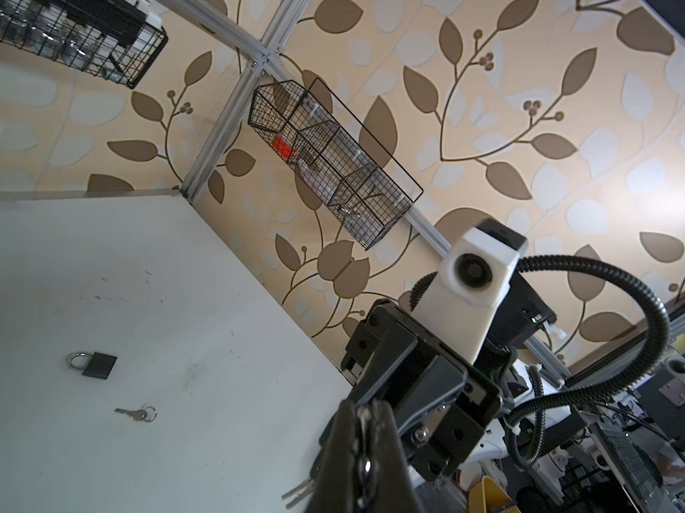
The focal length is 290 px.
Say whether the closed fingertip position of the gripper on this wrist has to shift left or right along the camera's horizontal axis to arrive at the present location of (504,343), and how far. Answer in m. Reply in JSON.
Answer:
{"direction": "right", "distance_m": 0.127}

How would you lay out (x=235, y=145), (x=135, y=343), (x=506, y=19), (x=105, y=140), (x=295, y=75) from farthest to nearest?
1. (x=235, y=145)
2. (x=295, y=75)
3. (x=105, y=140)
4. (x=506, y=19)
5. (x=135, y=343)

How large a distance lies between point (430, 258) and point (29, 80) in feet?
2.49

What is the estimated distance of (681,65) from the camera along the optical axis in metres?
0.46

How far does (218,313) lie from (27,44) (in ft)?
1.50

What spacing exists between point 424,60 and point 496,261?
2.038 feet

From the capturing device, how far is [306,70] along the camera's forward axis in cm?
70.4

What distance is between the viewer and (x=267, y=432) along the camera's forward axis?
0.54m

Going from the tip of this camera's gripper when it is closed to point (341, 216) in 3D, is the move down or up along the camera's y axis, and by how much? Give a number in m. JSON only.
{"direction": "up", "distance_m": 0.131}

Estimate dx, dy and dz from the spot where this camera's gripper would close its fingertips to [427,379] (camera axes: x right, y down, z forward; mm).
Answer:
(40, 12, 59)

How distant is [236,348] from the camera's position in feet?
2.02

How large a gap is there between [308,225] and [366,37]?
436 mm

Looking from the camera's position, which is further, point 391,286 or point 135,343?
point 391,286

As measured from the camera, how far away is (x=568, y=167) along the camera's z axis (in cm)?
54.6

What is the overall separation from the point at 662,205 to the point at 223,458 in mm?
896

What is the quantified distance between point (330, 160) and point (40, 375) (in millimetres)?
586

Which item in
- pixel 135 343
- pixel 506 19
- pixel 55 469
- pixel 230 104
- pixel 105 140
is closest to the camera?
pixel 55 469

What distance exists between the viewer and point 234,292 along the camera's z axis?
0.71m

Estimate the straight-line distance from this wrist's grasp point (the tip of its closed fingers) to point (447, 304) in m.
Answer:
0.10

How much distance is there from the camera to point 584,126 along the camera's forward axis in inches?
20.66

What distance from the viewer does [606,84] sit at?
501 millimetres

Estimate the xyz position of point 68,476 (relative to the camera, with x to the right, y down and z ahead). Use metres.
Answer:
(-0.316, 0.239, 0.361)

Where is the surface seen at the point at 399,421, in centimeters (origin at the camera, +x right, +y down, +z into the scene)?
(2.8, 7.4, 13.5)

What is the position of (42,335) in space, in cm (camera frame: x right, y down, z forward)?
(-41.5, 10.3, 43.6)

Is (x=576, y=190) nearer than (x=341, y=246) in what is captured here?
Yes

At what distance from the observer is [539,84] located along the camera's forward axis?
1.771 ft

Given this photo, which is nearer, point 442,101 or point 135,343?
point 135,343
